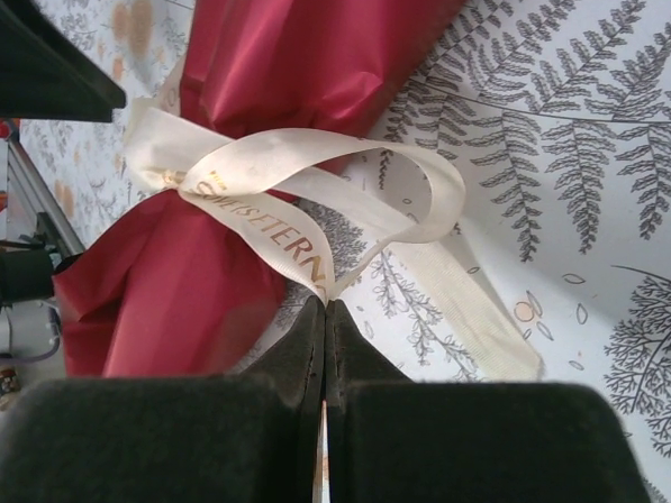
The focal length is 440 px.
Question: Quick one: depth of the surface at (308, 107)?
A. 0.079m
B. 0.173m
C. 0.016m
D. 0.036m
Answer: B.

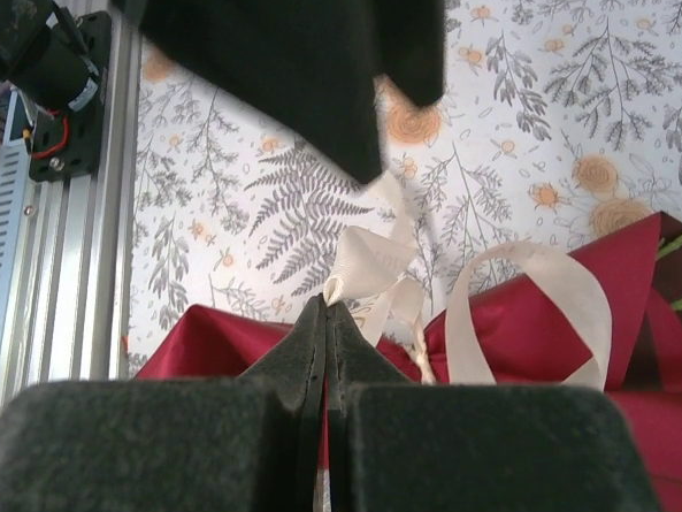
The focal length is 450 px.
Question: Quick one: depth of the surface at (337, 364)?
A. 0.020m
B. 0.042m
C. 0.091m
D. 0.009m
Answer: C.

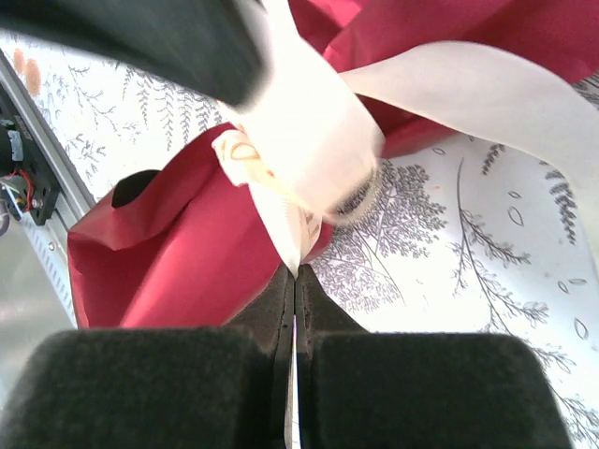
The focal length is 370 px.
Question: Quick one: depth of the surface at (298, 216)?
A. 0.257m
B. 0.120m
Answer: B.

